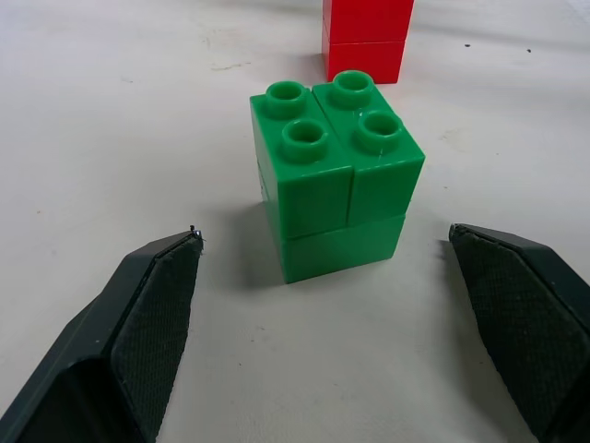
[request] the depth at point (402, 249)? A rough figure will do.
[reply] 101 mm
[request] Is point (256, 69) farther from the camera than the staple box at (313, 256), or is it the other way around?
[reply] no staple box in this image
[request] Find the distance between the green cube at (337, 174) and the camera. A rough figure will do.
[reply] 73 mm
